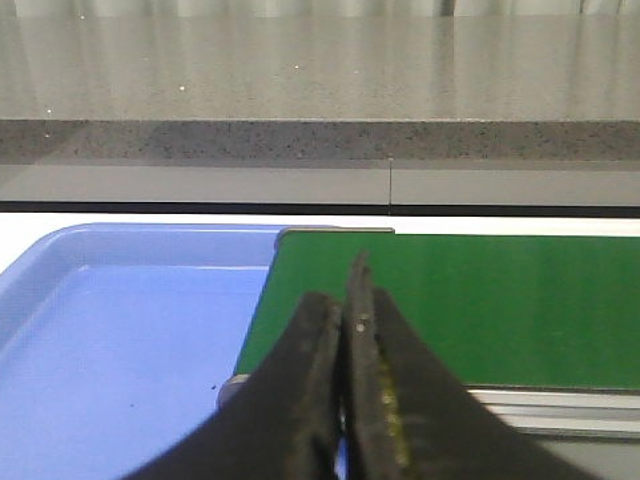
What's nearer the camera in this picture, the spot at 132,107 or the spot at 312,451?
The spot at 312,451
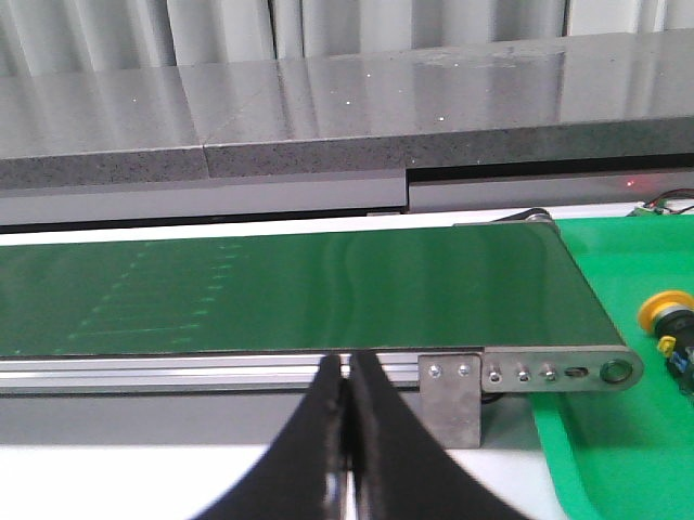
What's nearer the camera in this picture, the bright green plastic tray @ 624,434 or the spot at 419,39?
The bright green plastic tray @ 624,434
